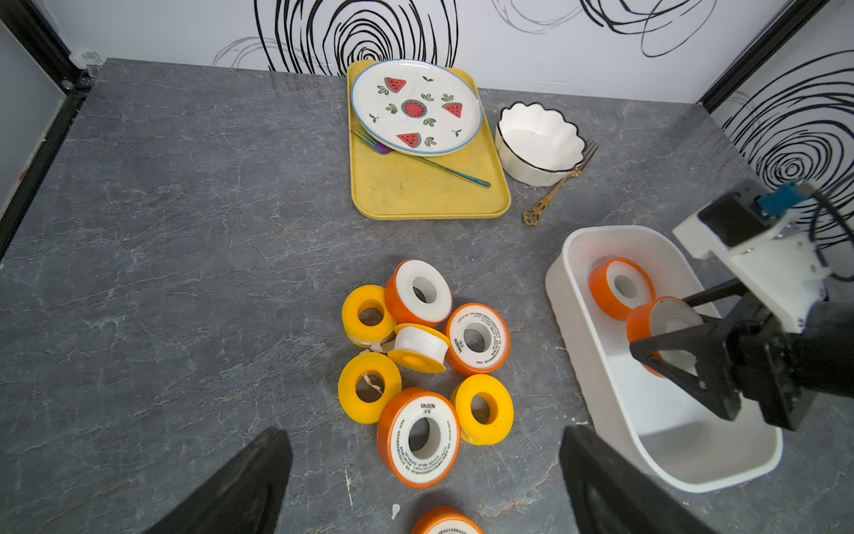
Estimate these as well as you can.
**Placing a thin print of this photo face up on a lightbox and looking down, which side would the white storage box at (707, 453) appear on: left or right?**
Right.

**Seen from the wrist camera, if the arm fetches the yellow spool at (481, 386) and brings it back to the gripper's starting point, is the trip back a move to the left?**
Yes.

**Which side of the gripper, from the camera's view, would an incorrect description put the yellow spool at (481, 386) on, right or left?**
Left.

